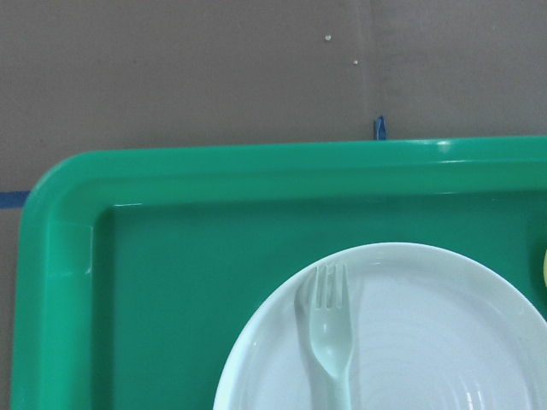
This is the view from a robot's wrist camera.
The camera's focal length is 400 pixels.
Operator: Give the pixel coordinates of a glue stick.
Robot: I can't answer that: there isn't a glue stick in the photo.
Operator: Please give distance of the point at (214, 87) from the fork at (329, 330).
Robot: 155 mm
